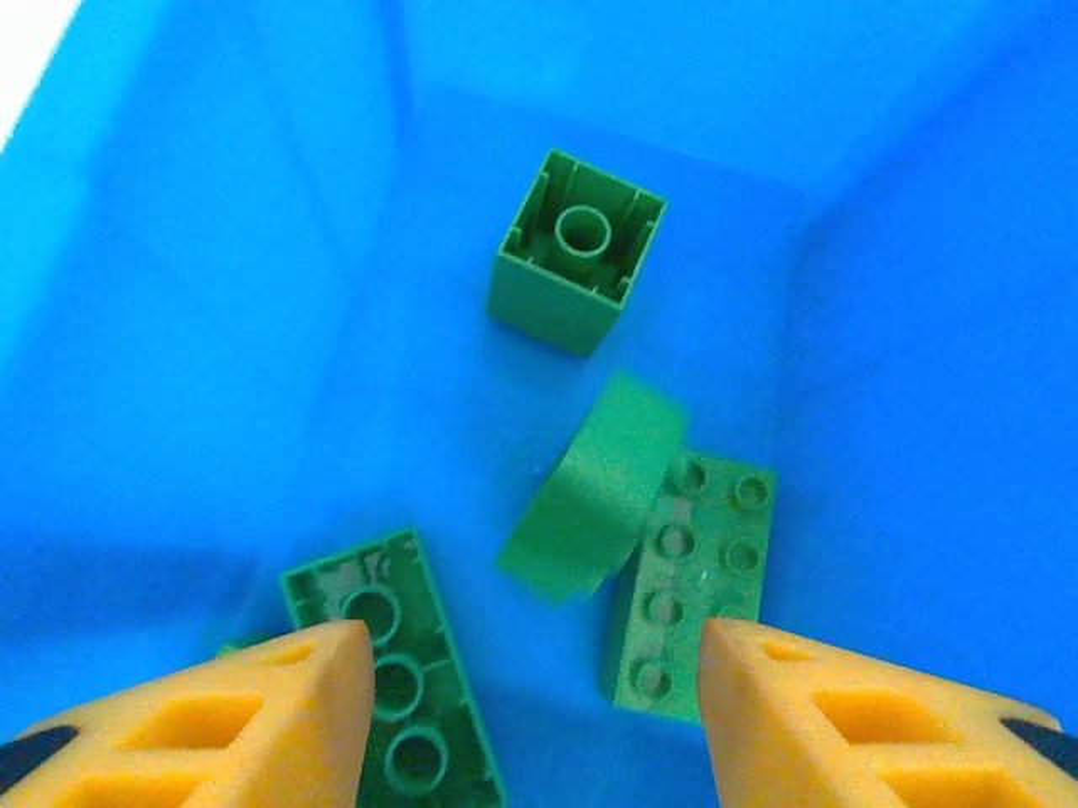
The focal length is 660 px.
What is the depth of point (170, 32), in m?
0.084
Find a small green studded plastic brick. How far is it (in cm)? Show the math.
Pixel: (575, 248)
Opposite edges: (535, 335), (608, 176)
Span in the image = √((608 − 535)² + (335 − 176)²) = 175 px
Real span ≈ 4.5 cm
Distance = focal length × real span ÷ span in the image = 660 × 4.5 ÷ 175 = 17.0 cm
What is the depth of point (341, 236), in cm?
16.2
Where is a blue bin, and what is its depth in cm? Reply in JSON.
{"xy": [260, 194], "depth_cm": 11.7}
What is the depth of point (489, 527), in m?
0.175
